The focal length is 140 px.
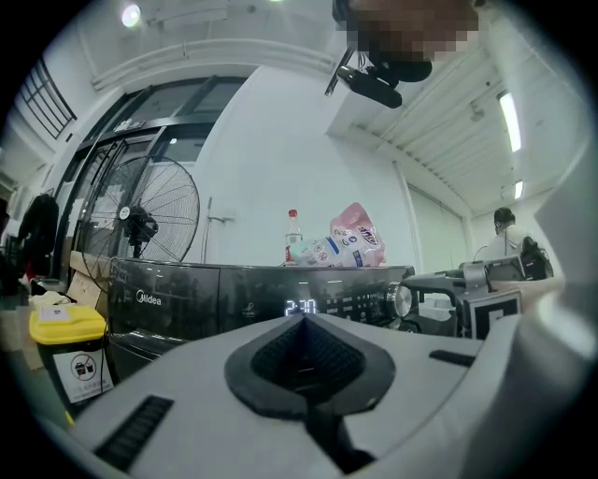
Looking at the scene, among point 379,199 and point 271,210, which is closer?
point 271,210

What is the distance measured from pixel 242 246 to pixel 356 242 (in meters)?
0.745

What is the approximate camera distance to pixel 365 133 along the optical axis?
149.2cm

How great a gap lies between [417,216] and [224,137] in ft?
8.648

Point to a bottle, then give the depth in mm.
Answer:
[292,235], 473 mm

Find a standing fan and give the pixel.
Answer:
[149,214]

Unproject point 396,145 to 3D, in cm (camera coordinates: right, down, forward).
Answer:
(139.1, -139.1, 159.3)

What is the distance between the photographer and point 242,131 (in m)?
1.077

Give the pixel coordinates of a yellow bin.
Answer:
(66, 327)

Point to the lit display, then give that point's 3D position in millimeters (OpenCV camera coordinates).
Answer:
(301, 307), at (0, 77, 153)

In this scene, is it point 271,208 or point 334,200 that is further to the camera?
point 334,200

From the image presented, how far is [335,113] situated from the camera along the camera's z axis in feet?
3.671

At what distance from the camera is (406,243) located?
53.83 inches

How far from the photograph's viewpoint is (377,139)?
1.543m

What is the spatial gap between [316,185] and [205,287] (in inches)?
45.80

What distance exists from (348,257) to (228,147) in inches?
51.47

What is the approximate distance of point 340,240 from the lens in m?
0.334

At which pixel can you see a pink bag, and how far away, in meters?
(361, 233), 0.381 meters

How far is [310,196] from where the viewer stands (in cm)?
111.0

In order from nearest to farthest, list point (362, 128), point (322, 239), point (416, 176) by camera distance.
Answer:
point (322, 239), point (362, 128), point (416, 176)

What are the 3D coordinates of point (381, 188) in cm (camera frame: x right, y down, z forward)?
(91.5, -59.5, 142.5)

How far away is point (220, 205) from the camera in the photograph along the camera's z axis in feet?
2.923
